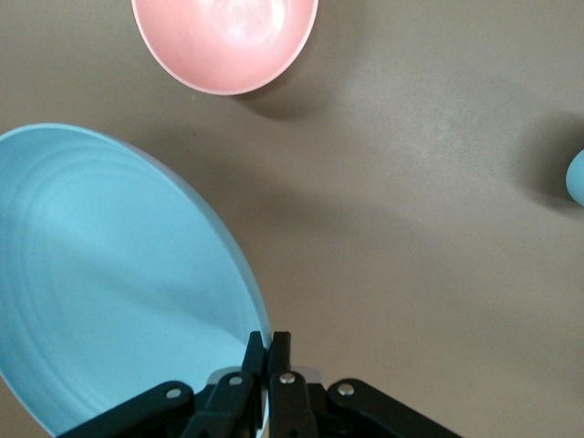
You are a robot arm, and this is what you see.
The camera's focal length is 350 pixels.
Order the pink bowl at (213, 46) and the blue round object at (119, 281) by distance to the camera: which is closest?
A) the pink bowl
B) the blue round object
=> B
